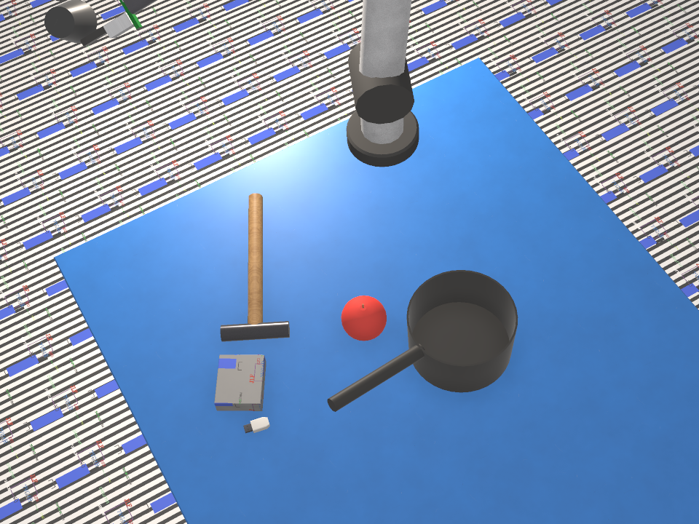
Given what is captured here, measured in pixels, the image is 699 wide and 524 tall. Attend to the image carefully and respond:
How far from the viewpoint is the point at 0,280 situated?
268.8 cm

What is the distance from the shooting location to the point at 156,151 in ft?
9.447

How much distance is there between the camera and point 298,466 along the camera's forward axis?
5.507ft

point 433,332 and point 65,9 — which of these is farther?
point 433,332

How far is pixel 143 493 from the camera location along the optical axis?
2377mm

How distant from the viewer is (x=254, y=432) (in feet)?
5.609

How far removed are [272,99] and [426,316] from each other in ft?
4.292

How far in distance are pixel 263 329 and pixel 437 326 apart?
280mm

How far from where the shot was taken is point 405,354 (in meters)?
1.660

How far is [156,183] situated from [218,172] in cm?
16.2

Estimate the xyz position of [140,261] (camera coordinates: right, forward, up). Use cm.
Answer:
(-35.7, 189.3, 0.1)

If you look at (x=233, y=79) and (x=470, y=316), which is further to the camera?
(x=233, y=79)

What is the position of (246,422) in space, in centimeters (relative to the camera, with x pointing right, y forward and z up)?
(-16.0, 172.2, -25.0)

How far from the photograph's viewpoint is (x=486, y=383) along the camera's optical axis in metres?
1.721

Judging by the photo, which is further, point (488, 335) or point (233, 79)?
point (233, 79)

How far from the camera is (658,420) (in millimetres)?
1690

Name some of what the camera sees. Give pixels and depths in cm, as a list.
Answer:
- box [240,383]: 172.8 cm
- plug [257,425]: 170.8 cm

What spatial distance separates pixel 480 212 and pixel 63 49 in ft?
5.396
